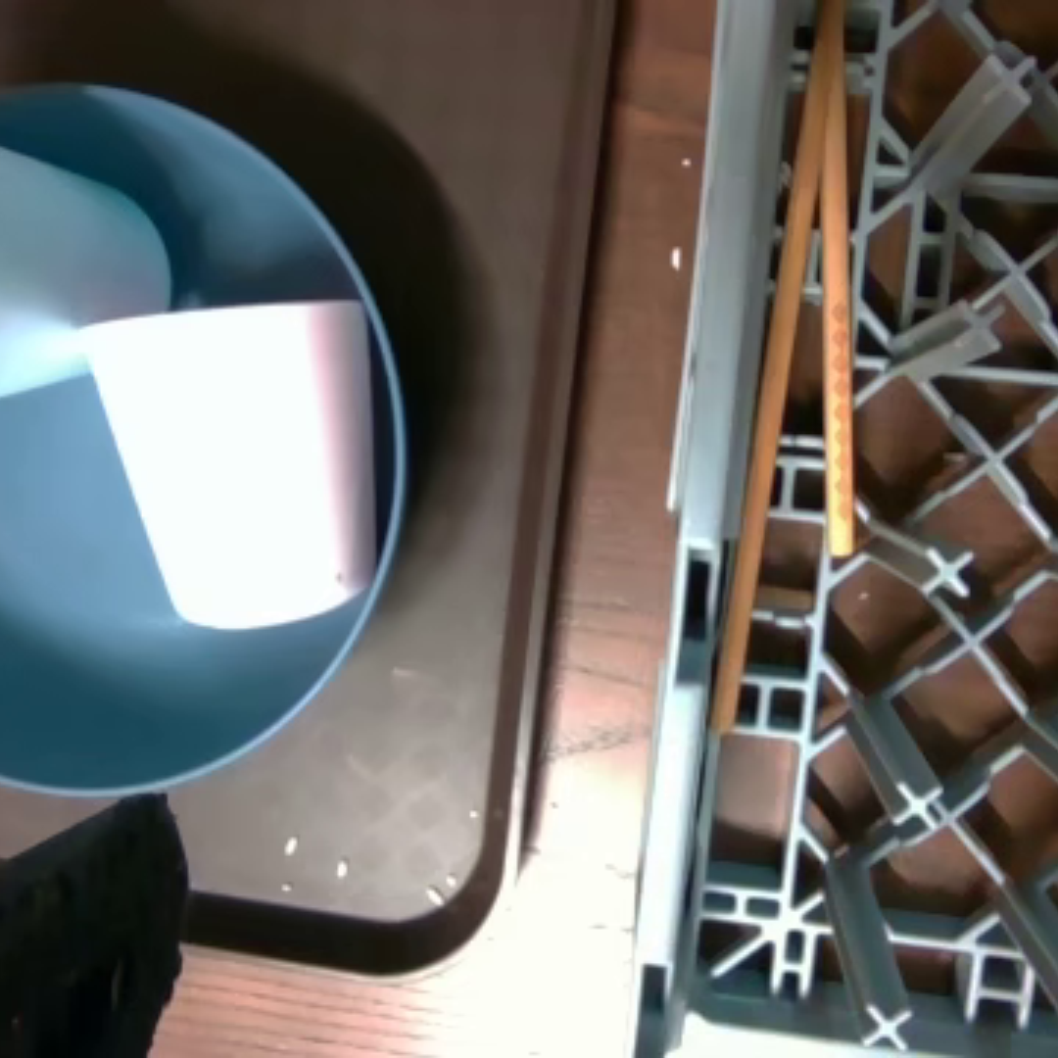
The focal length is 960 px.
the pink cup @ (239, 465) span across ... 7 centimetres.
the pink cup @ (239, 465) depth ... 25 centimetres.
